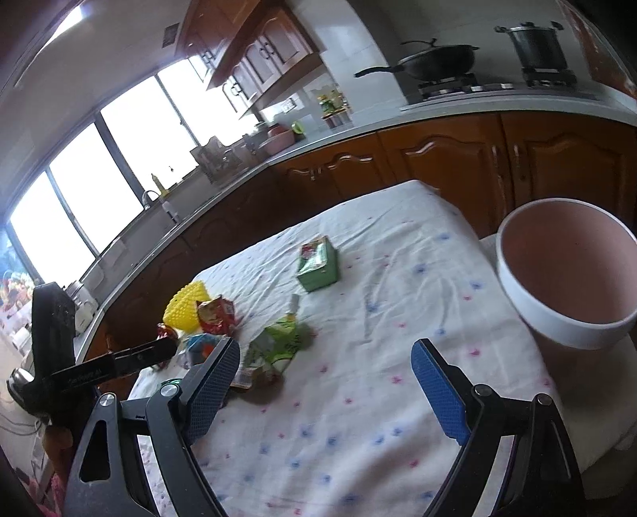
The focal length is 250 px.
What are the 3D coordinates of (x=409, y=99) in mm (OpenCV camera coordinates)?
(376, -760, 825)

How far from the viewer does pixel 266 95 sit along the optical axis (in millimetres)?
1450

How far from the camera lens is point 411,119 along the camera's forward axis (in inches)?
25.04

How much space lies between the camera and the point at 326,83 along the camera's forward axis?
1269 millimetres

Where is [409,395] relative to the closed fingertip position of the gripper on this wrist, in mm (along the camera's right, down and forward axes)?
(68, 61, 41)

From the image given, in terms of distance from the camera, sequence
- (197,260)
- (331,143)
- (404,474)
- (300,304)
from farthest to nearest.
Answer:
(197,260)
(331,143)
(300,304)
(404,474)

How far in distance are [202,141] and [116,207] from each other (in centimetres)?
93.2

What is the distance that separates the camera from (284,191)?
1548mm

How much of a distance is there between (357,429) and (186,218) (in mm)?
1644

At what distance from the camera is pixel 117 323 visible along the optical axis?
1074mm

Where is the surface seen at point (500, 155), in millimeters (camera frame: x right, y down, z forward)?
(505, -336, 505)

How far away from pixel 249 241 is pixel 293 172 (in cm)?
50.9

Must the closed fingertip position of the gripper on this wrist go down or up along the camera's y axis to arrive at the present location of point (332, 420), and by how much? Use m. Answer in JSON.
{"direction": "down", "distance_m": 0.091}

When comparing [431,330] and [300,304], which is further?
[300,304]

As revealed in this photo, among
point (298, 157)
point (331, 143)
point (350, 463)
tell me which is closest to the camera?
point (350, 463)

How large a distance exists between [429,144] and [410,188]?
385mm

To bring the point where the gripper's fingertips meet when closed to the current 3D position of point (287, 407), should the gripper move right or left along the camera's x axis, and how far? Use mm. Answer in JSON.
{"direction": "left", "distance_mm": 36}

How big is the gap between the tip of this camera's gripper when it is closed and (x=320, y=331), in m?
0.150

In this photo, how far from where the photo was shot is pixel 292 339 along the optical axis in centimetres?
26.6

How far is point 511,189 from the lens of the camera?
0.547 metres

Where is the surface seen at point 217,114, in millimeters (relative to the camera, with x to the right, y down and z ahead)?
(-956, -1439, 1729)

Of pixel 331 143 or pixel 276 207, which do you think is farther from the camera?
pixel 276 207

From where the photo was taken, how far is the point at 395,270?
29.2 centimetres

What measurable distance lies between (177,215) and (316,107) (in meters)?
1.276

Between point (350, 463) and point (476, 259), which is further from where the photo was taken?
point (476, 259)

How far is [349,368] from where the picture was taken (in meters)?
0.221

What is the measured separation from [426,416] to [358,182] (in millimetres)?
1033
